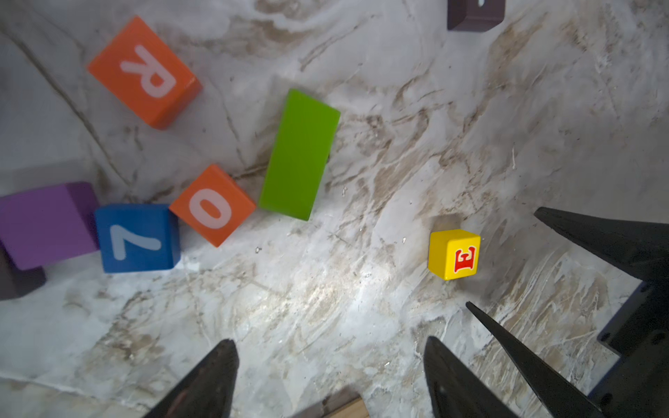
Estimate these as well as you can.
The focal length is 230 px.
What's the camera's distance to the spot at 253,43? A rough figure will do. The spot at 253,43 sits about 12 centimetres away.
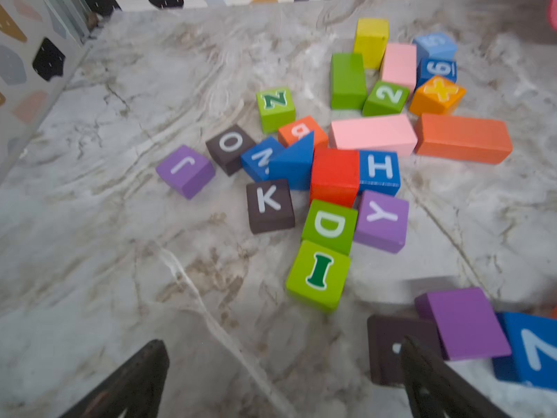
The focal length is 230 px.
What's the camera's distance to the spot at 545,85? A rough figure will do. The spot at 545,85 sits about 21 centimetres away.
